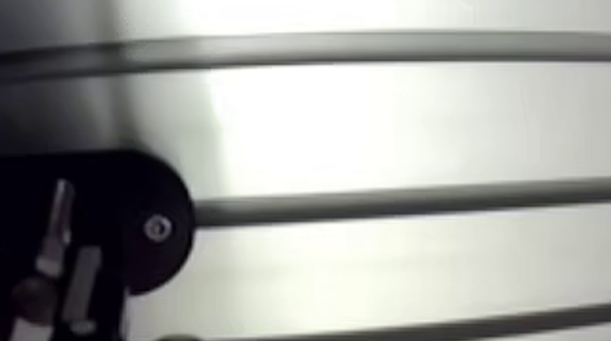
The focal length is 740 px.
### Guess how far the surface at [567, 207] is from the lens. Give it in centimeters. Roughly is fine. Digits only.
25

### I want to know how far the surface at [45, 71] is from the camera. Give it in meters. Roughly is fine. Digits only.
0.21

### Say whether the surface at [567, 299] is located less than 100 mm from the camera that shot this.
no

